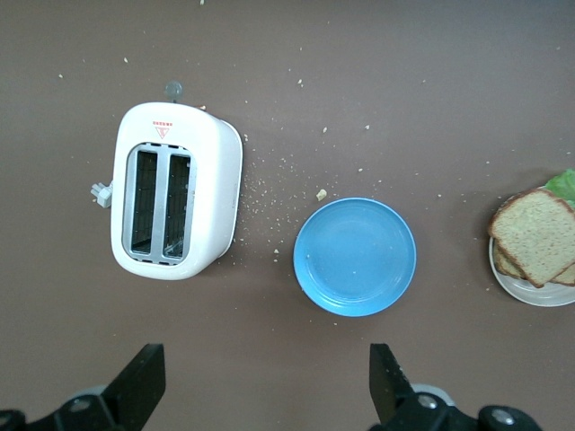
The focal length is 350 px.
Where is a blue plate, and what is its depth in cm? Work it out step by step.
Location: (354, 253)
Endpoints: (294, 257), (415, 257)
Apparent span = 415 - 294 = 121 px
Physical span ~ 19.7 cm
Depth = focal length * physical span / apparent span = 350 * 19.7 / 121 = 57.0 cm
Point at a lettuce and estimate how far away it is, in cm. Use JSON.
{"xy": [561, 184], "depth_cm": 51.7}
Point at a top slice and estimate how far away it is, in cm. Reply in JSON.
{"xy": [532, 228], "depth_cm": 51.3}
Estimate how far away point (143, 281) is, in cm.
61.4
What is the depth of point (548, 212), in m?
0.50
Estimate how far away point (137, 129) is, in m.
0.42
